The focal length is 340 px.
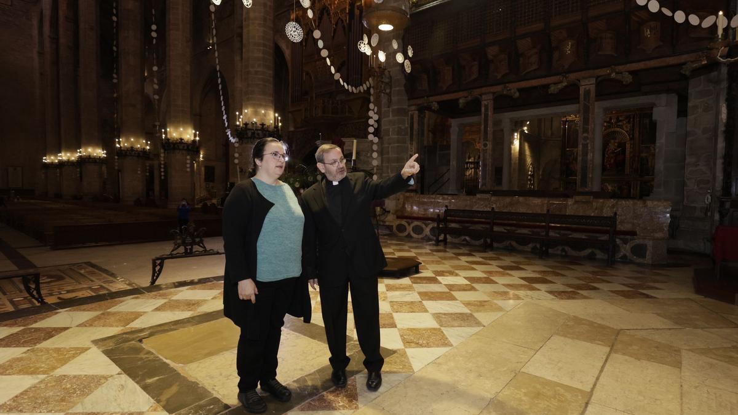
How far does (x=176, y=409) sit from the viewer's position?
196 cm

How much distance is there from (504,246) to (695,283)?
143 inches

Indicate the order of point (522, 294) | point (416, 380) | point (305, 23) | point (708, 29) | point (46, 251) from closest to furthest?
point (416, 380) → point (522, 294) → point (708, 29) → point (46, 251) → point (305, 23)

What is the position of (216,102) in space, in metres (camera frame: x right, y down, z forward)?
(-10.64, -7.31, 24.03)

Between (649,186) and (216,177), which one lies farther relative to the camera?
(216,177)

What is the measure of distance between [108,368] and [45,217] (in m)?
9.84

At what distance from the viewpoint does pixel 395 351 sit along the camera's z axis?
9.18 ft

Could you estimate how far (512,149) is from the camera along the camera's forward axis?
1412 cm

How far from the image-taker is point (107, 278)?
17.3 feet

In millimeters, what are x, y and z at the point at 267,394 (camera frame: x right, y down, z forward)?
(-639, 1173, 2156)

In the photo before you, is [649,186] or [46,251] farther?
[649,186]

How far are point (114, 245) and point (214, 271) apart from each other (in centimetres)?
482

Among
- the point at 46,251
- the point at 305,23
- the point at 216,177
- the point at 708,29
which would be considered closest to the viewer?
the point at 708,29

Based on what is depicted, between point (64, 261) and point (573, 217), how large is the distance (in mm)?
9952

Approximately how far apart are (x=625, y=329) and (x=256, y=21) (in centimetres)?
1389

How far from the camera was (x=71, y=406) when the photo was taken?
6.56 ft

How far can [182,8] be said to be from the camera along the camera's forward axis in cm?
1552

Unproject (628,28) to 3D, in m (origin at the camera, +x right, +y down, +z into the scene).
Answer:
(5.51, -3.80, 7.30)

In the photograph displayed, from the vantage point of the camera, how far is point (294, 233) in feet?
6.66

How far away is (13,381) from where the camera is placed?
2.26m

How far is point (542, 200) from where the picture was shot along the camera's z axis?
26.1 ft

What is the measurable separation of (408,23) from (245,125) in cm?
856

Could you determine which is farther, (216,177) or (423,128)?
(216,177)
